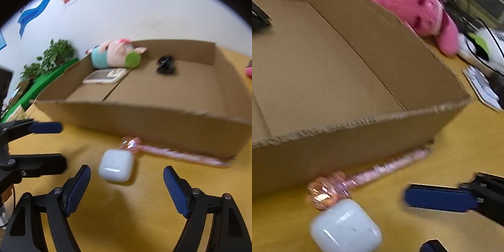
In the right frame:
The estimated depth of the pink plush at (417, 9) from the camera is 0.488 meters.
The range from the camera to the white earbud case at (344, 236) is 0.154 meters.
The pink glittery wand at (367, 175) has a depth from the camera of 0.203 meters.
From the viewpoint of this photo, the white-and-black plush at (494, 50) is 0.586 meters away.
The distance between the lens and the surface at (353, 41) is 0.354 meters.
